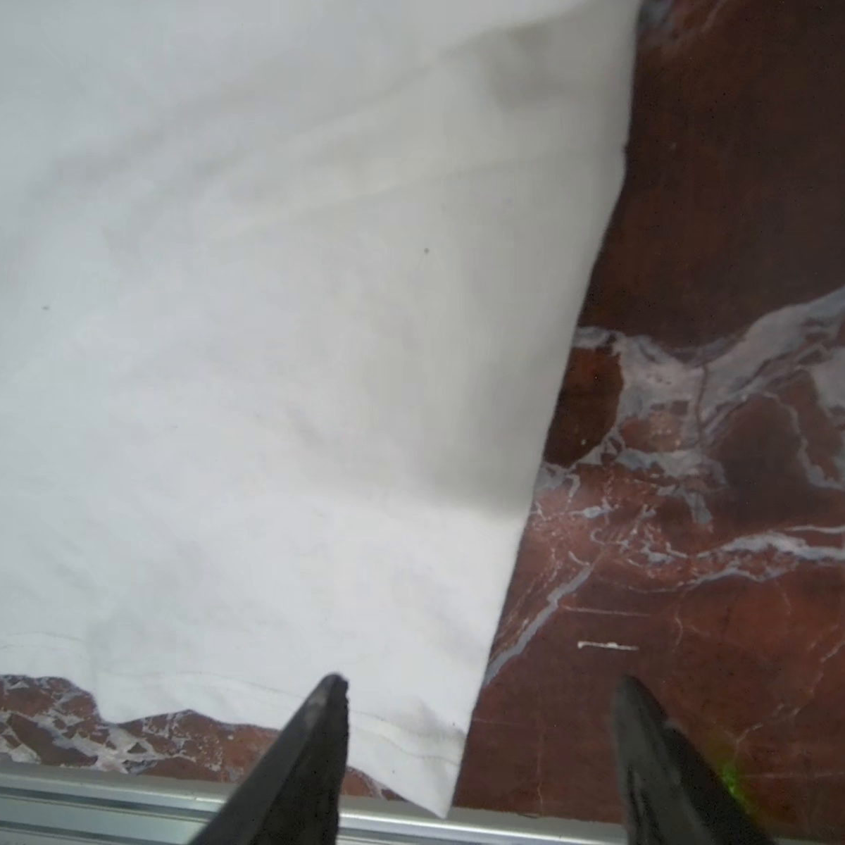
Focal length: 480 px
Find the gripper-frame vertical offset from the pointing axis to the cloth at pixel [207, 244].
up 7.3 centimeters
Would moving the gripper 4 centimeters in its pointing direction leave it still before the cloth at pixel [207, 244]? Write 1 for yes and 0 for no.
1
